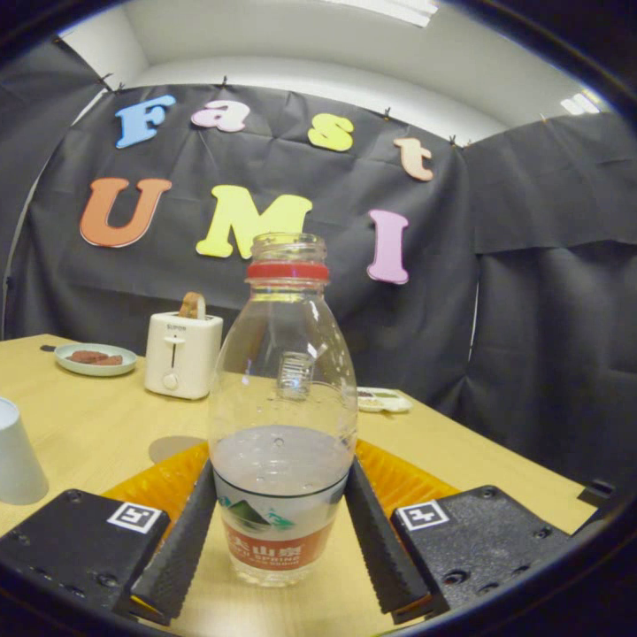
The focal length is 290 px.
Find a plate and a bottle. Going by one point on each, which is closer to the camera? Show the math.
Plate: pixel (95, 370), depth ≈ 48.1 cm
Bottle: pixel (284, 383), depth ≈ 9.8 cm
Depths: 9.8 < 48.1
Closer: bottle
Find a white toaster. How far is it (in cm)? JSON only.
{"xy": [182, 348], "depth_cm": 47.5}
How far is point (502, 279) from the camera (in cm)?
86.1
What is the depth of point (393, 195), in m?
0.94
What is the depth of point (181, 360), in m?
0.48
